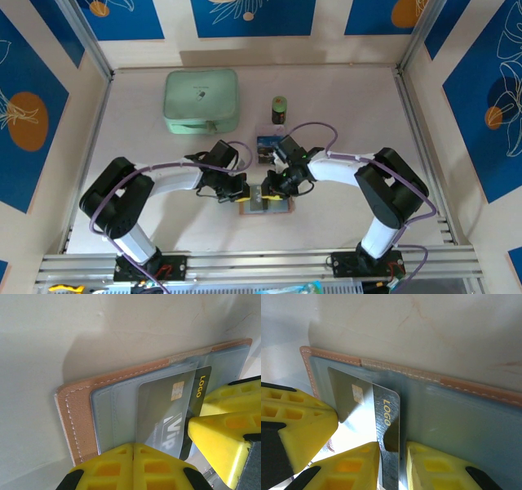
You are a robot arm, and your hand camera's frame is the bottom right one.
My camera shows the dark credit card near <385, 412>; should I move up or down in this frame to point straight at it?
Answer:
Up.
